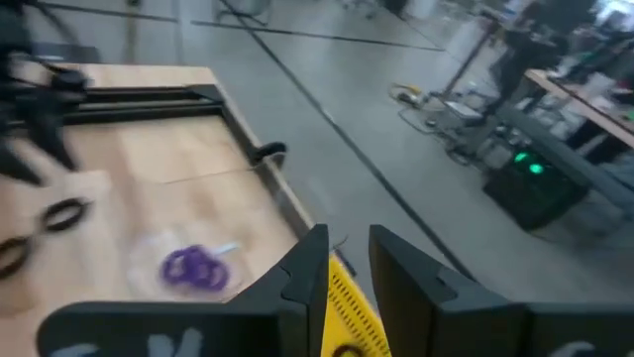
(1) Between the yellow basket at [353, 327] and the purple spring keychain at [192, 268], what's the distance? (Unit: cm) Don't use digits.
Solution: twenty-two centimetres
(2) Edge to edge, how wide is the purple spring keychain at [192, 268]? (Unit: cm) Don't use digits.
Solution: five centimetres
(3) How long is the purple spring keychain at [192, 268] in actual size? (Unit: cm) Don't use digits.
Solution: eight centimetres
